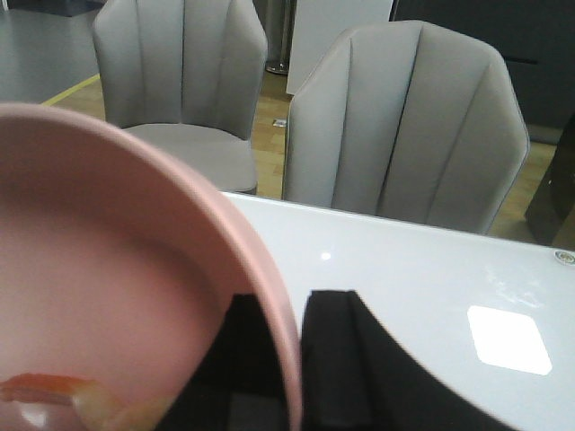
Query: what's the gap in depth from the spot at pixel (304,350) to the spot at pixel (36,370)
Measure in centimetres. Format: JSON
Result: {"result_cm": 6.0}
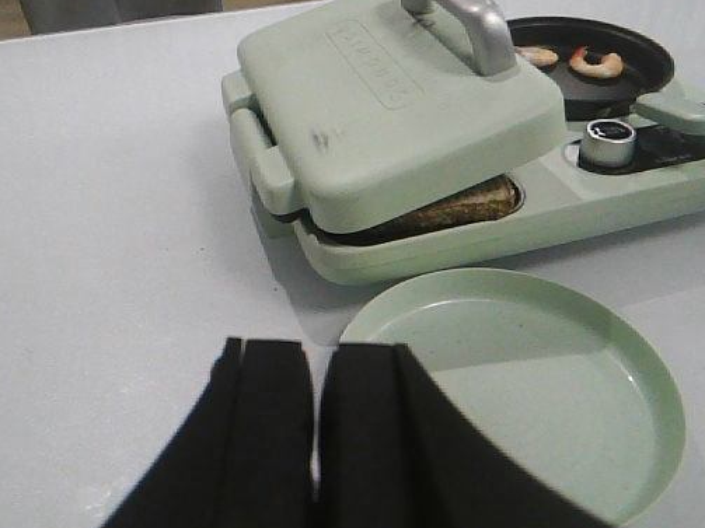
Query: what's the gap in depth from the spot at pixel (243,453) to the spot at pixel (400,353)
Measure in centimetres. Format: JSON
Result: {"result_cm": 2.5}
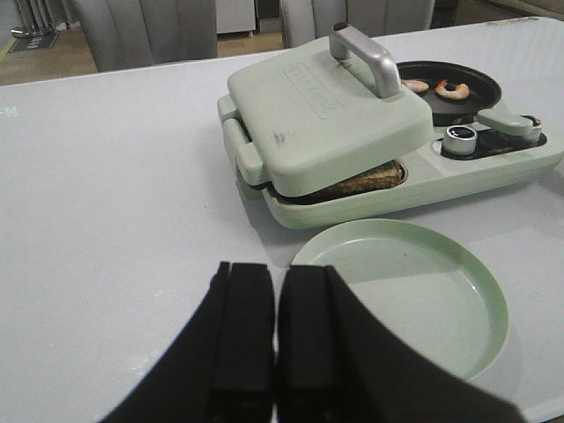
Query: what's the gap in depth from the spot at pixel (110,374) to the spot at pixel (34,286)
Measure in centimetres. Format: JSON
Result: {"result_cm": 7.5}
